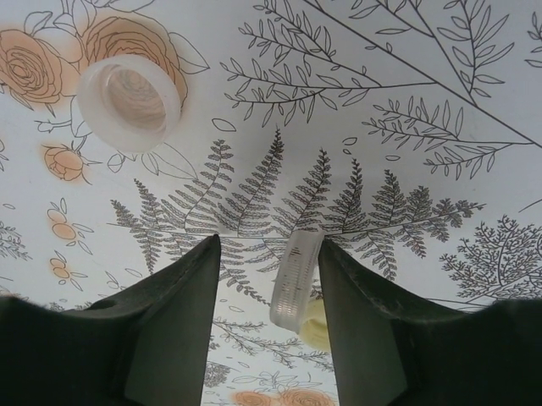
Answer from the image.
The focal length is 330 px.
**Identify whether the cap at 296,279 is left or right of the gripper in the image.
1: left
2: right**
2

